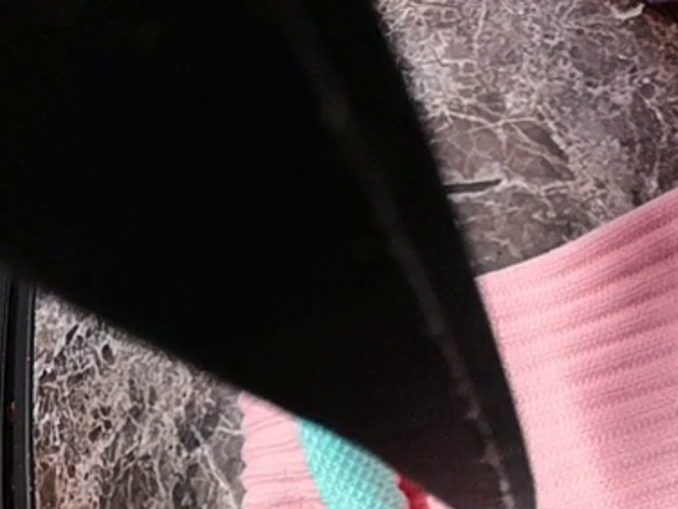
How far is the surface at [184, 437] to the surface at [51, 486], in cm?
5.5
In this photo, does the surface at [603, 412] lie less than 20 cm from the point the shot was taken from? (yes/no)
yes
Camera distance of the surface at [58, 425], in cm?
16.3
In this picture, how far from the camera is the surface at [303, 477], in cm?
9.6
